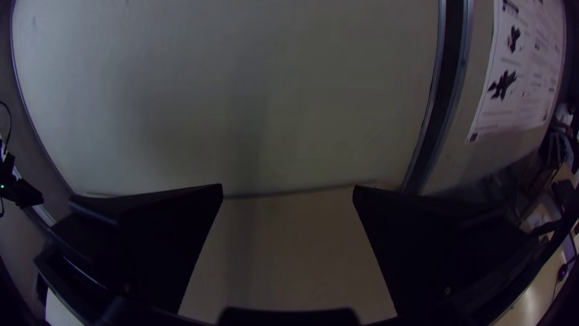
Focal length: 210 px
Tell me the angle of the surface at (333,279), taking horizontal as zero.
~0°
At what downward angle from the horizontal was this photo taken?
~43°
